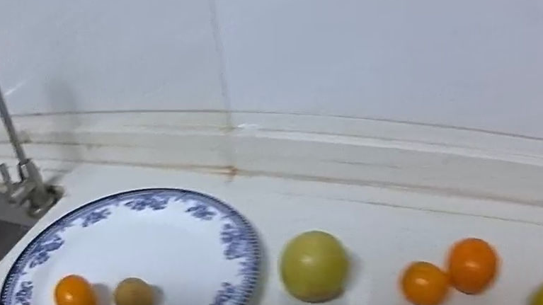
(1) Which way, leftward or rightward in the camera's view, must the small tan round fruit located at (134, 296) be slid to knock into the big yellow-green round fruit located at (314, 265)?
Solution: rightward
(2) Sweeping across the image from its left edge, which of the small tan round fruit located at (134, 296) or the big yellow-green round fruit located at (314, 265) would the gripper draw level with first?
Solution: the small tan round fruit
(3) To tow the small orange fruit located at (75, 297) further from the centre of the photo, which side of it should the rope be tied to, left or right?
Solution: left
(4) Suppose a fan blew on the small orange fruit located at (75, 297) from the side that faces away from the centre of the picture. Which way would it get pushed, right or left?
Solution: right
